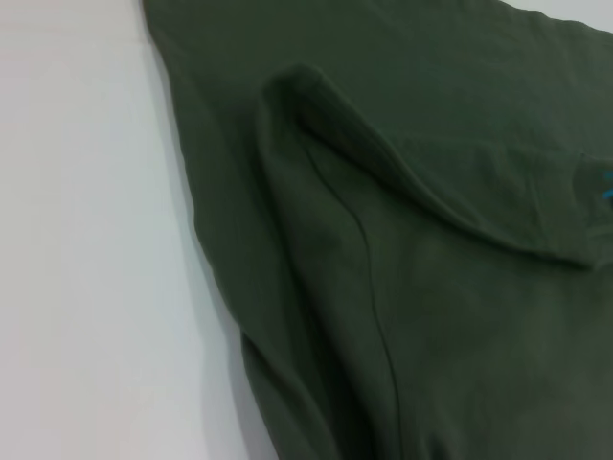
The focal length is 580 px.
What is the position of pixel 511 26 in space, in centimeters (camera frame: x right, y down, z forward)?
(17.0, -16.6, 47.3)

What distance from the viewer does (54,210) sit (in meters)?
0.230

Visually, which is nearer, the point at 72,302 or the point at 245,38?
the point at 72,302

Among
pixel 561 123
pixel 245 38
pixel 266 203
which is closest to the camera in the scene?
pixel 266 203

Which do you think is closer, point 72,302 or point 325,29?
point 72,302

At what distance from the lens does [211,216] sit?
0.839 feet

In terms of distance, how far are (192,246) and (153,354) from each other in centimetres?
5.2

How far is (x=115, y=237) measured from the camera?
0.234 meters

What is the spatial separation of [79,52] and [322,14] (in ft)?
0.536

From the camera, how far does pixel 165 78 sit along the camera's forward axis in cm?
29.6

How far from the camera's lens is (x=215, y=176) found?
270mm

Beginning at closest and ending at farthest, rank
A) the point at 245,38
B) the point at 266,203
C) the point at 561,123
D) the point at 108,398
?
the point at 108,398
the point at 266,203
the point at 245,38
the point at 561,123

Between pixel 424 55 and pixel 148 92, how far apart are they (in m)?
0.206

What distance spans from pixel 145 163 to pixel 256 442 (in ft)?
0.423

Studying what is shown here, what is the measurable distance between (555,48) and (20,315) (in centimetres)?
45.2

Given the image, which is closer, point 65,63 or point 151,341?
point 151,341

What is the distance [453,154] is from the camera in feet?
1.156

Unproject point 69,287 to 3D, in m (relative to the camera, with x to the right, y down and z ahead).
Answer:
(-0.084, 0.020, 0.215)

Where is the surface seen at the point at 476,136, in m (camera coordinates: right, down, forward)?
(0.111, -0.061, 0.370)

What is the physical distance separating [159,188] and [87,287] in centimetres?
5.8

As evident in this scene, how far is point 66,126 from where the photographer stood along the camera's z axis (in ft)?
0.836

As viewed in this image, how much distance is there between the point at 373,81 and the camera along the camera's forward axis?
36.3cm

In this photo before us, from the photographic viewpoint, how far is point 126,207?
9.61 inches
